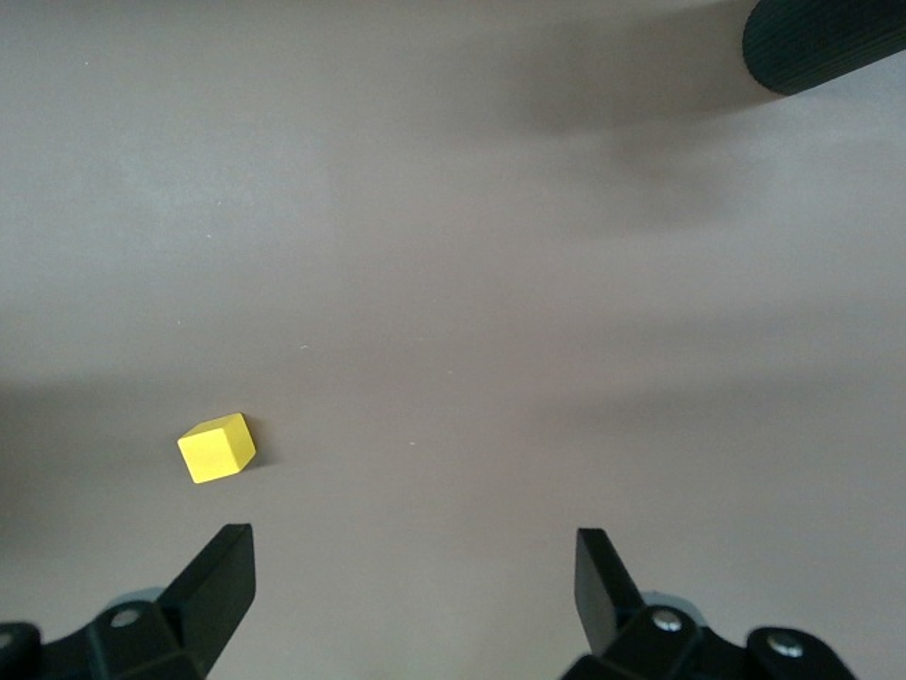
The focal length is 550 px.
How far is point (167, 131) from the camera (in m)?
0.52
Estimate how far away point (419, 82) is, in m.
0.51
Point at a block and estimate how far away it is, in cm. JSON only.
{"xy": [218, 446], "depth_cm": 52.8}
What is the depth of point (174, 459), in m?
0.59
